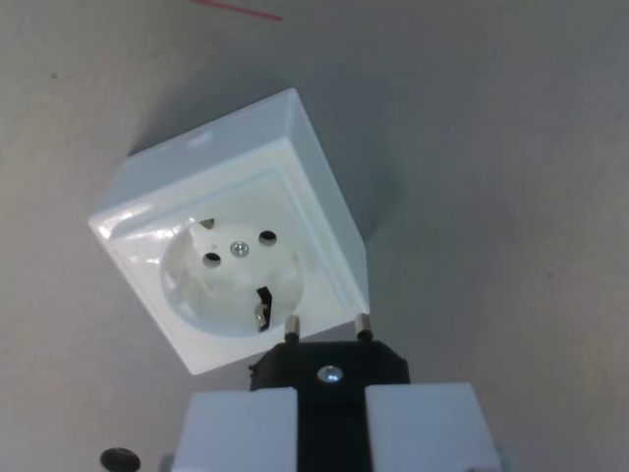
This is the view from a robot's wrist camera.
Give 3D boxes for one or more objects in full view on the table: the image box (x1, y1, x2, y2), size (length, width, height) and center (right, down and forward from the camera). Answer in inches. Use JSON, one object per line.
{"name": "white power socket", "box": [89, 89, 370, 374], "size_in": [2.3, 2.3, 2.1], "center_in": [-0.8, -0.1, 7.4]}

